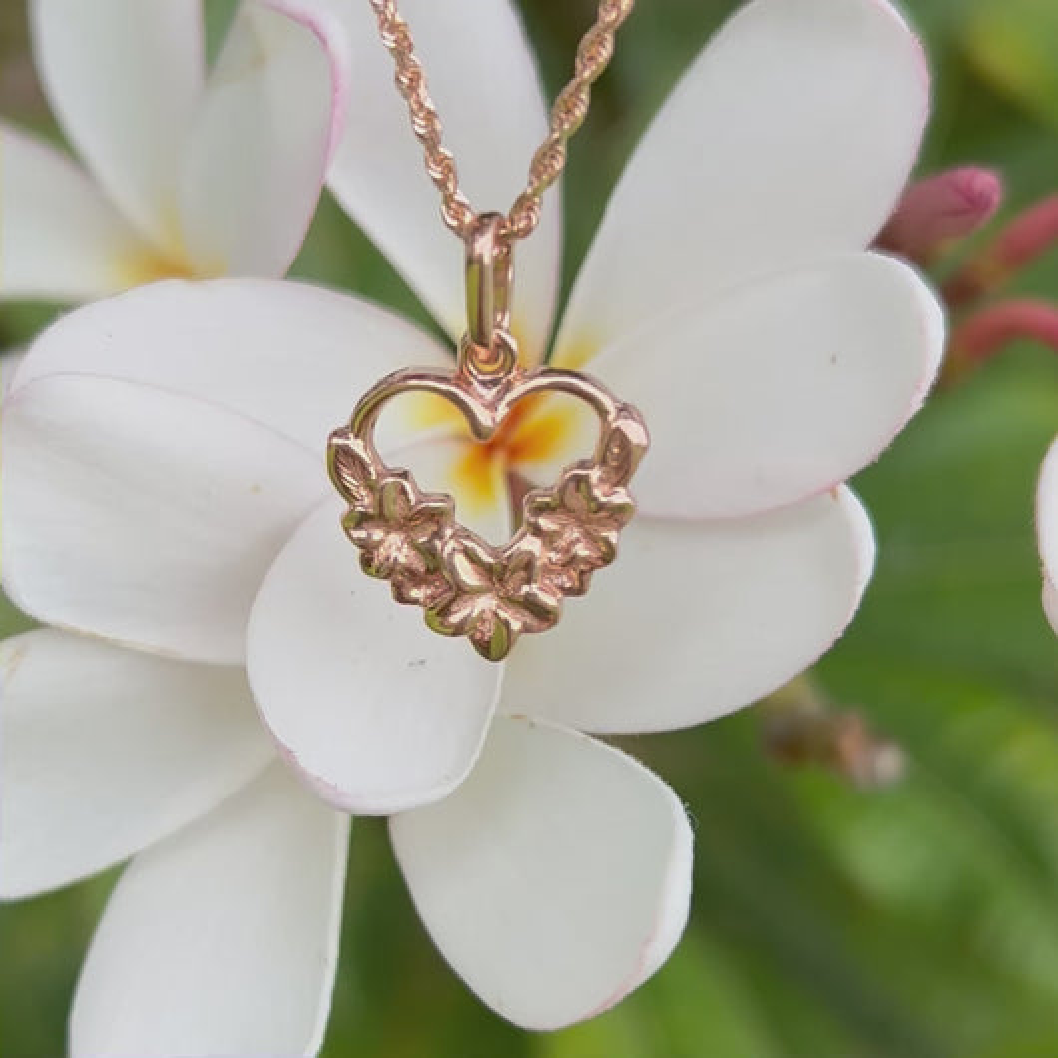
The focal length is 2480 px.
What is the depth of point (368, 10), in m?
0.152
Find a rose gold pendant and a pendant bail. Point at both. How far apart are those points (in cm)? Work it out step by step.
Rose gold pendant: at (547, 514), depth ≈ 14.6 cm
Pendant bail: at (488, 300), depth ≈ 14.7 cm
Offset across the image ≈ 1.3 cm
Depth offset = 14.7 − 14.6 = 0.1 cm
Total distance = √(offset across the image² + depth offset²) = √(1.3² + 0.1²) = 1.3 cm
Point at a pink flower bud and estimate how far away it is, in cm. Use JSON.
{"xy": [941, 212], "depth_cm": 16.2}
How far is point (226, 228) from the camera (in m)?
0.162
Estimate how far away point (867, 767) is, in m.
0.177
